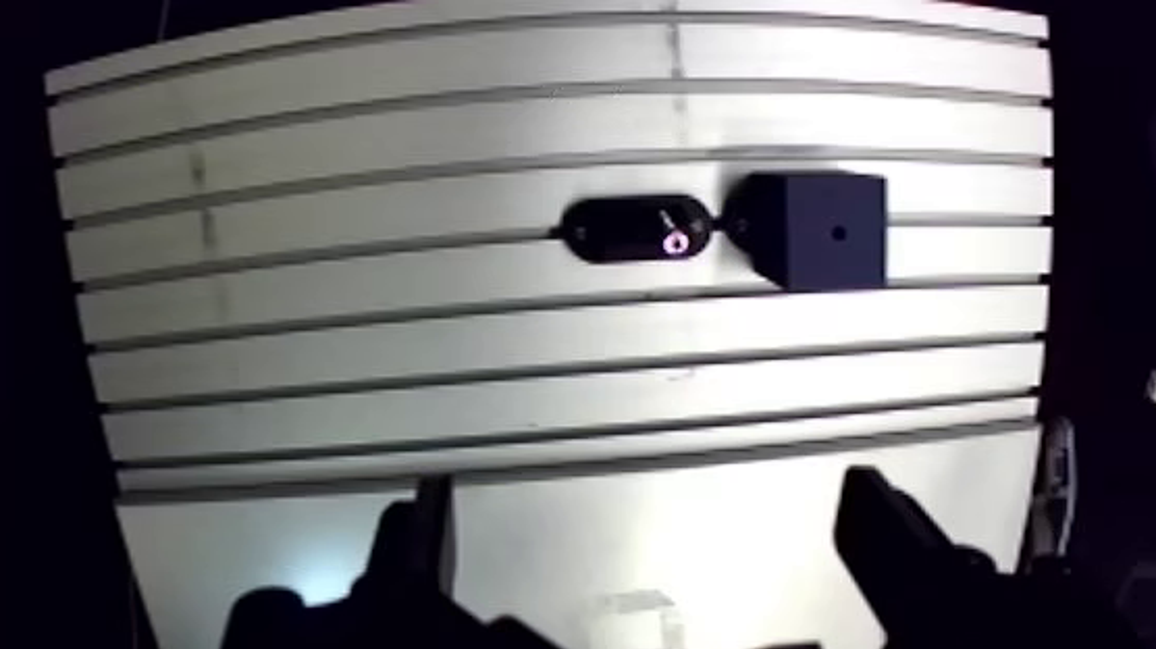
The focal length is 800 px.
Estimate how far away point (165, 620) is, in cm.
63.0
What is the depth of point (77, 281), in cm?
55.6
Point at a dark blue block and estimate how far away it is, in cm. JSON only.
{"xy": [803, 252], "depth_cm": 48.5}
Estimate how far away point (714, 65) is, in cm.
51.2
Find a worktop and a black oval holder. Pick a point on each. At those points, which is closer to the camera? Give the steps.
Worktop: at (464, 377), depth ≈ 58.6 cm
Black oval holder: at (618, 225), depth ≈ 53.1 cm
Comparison: 53.1 < 58.6
Answer: black oval holder
